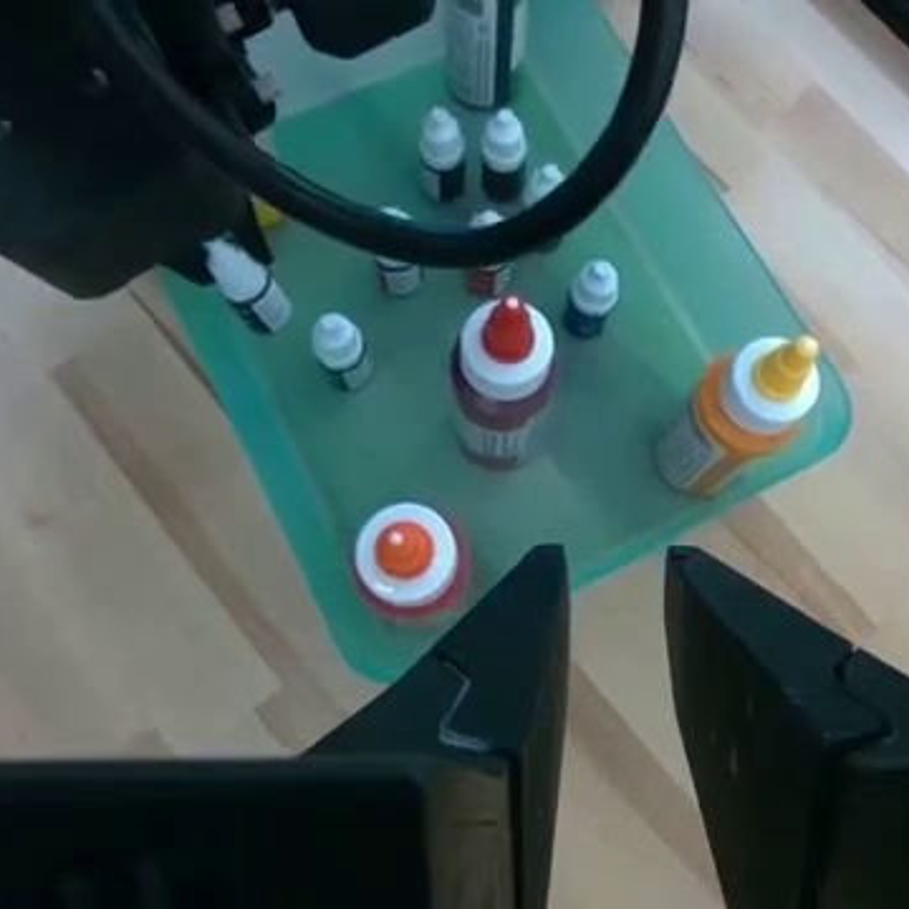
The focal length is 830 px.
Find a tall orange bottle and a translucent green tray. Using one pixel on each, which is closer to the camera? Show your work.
Tall orange bottle: at (756, 390), depth ≈ 24.1 cm
Translucent green tray: at (332, 440), depth ≈ 32.5 cm
Compare the depths: 24.1 < 32.5
Answer: tall orange bottle
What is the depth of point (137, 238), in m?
0.169
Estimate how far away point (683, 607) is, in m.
0.102
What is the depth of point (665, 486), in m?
0.333
